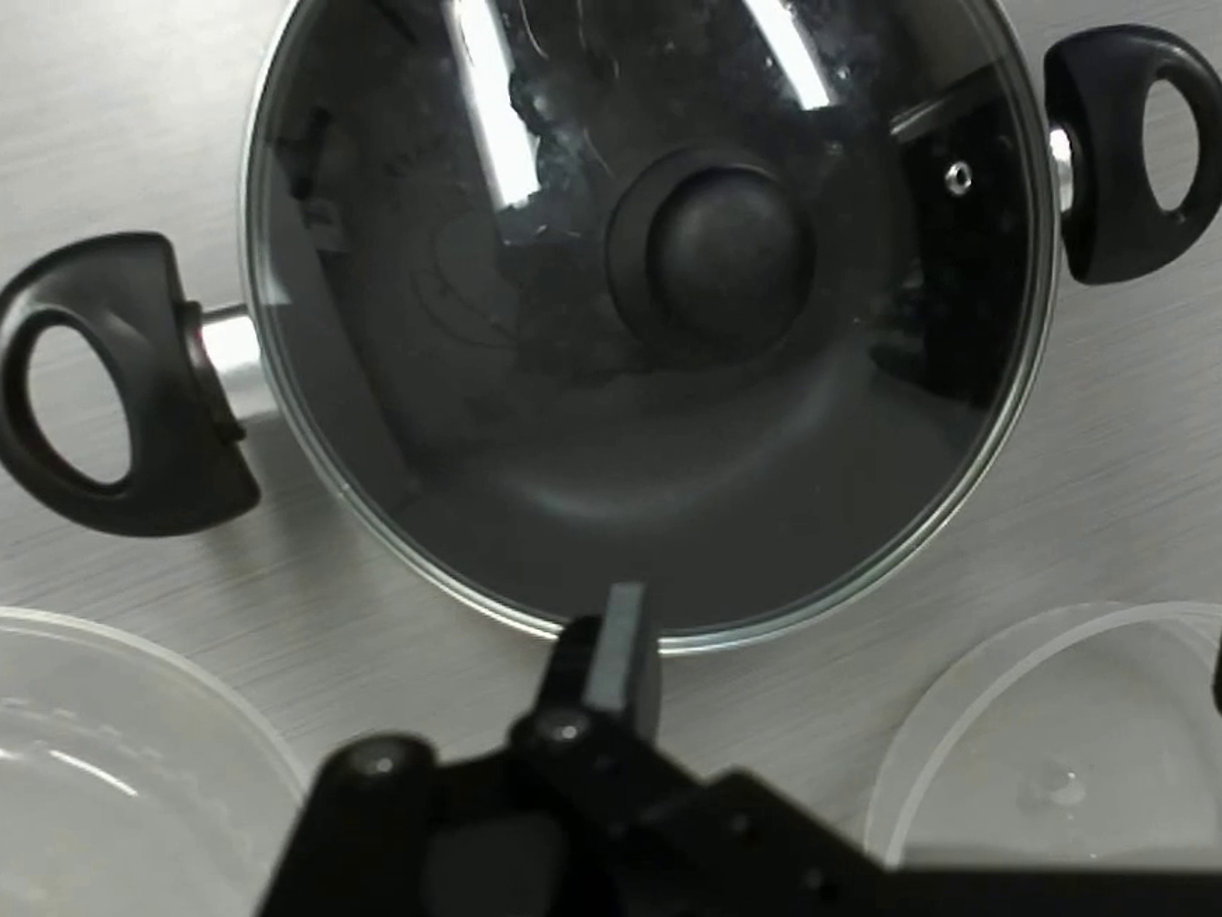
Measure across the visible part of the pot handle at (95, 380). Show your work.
Physical span ≈ 7.7 cm
Edges: (52, 253), (149, 537)
Apparent span = √((149 − 52)² + (537 − 253)²) = 300 px
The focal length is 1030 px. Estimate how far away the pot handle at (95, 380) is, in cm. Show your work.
Depth = focal length × physical span / apparent span = 1030 × 7.7 / 300 = 26.4 cm
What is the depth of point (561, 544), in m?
0.329
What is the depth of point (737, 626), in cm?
33.3
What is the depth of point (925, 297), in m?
0.340
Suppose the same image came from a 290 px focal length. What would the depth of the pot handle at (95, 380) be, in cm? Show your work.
Depth = focal length × physical span / apparent span = 290 × 7.7 / 300 = 7.4 cm
